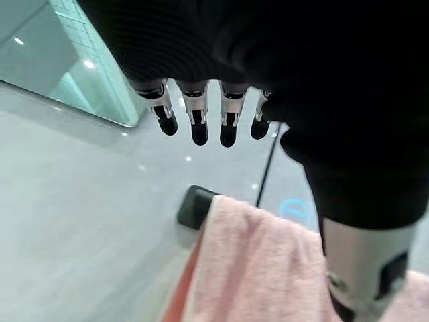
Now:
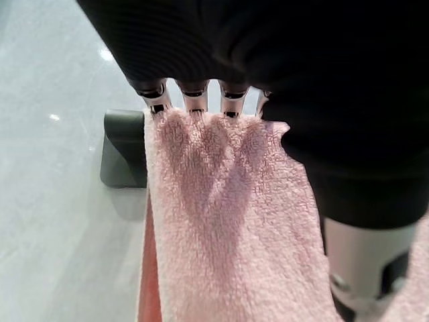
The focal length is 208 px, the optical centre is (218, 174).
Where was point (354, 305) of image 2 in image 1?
on the gripper
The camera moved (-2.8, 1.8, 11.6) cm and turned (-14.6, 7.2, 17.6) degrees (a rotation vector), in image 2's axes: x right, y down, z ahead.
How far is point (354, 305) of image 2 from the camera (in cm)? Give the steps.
Match in image 1: it moves with the camera, so can't triangulate
Estimated depth ≈ 8.2 cm
